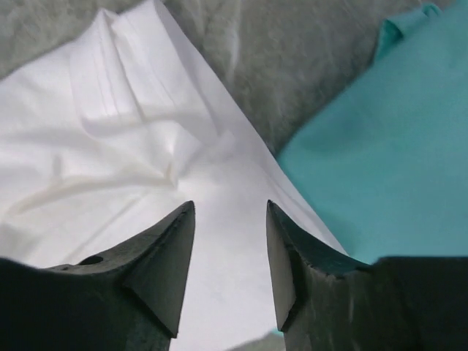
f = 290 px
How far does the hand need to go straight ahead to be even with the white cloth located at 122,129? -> About 5.4 cm.
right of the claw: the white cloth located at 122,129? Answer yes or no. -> no
